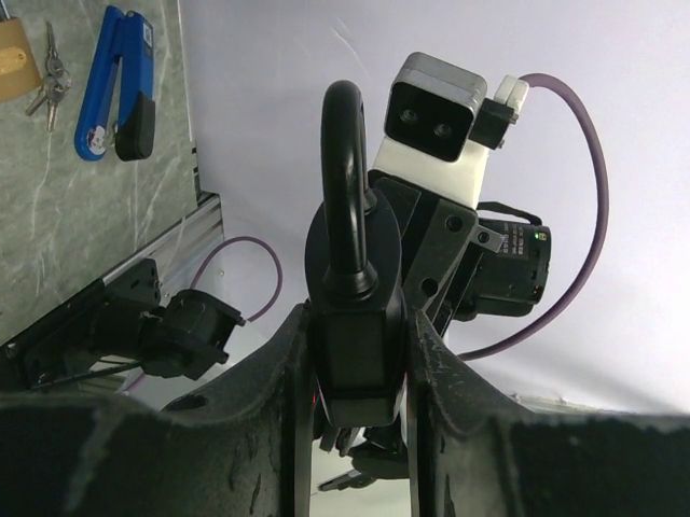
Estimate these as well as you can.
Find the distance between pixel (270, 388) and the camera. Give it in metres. About 0.084 m.
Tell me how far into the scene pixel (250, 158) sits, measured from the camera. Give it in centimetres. About 71.9 cm.
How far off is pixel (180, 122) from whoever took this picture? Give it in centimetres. About 63.4 cm.
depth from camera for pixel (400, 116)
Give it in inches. About 8.9 in.
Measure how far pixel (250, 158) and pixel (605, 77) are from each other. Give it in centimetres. About 50.1 cm.
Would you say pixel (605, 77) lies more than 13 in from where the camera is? Yes.
